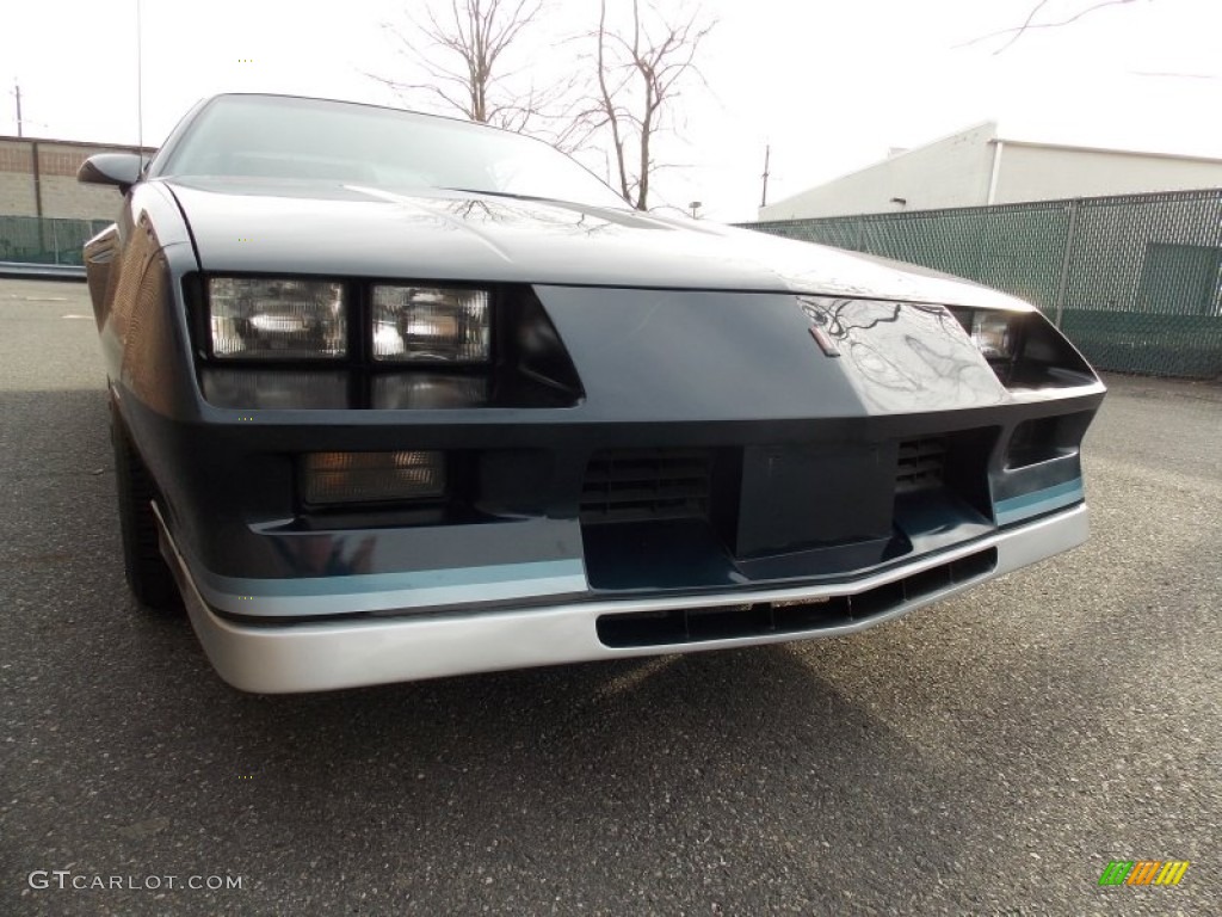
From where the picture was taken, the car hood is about 166 centimetres away.
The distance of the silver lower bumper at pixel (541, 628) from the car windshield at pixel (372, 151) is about 173 centimetres.
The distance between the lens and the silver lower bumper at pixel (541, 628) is 152 centimetres.
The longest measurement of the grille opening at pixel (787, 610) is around 70 centimetres.
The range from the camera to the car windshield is 272 centimetres.
